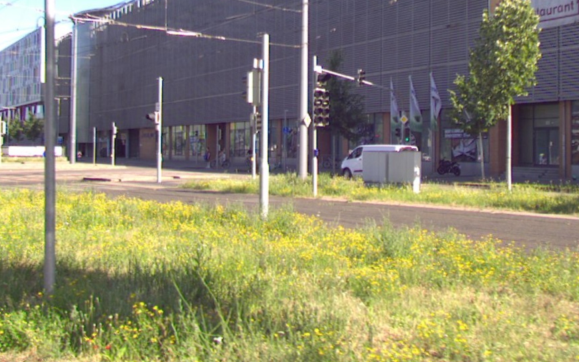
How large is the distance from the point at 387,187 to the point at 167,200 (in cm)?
755

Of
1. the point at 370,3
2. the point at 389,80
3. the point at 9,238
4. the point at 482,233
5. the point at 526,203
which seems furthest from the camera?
the point at 370,3

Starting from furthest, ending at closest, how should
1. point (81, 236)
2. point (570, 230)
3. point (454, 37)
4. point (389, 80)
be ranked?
point (389, 80) > point (454, 37) > point (570, 230) > point (81, 236)

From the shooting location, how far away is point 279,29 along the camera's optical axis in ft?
219

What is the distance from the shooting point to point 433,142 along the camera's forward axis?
4880 centimetres

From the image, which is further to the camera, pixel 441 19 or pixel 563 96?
pixel 441 19

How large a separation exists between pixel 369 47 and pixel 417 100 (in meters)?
7.02

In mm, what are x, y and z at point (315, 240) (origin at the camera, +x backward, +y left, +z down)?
(-10562, -416, 901)

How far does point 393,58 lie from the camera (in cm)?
5177

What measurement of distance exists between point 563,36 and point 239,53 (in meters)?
39.8

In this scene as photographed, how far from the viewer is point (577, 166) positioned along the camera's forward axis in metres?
39.3

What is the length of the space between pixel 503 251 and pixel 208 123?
6980cm

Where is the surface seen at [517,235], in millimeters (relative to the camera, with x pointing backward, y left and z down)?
(-12810, -4358, 1004)

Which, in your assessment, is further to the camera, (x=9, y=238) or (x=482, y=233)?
(x=482, y=233)

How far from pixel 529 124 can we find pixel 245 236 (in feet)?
126

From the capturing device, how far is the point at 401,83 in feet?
169

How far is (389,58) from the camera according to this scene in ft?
170

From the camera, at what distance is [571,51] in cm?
3867

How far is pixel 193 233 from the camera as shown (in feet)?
37.6

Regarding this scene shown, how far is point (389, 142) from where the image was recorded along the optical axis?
174 feet

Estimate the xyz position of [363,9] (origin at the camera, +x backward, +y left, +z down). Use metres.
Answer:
(-64.36, -7.31, -16.29)

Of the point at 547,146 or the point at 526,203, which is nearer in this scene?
the point at 526,203

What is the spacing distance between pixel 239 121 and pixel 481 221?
57.9m
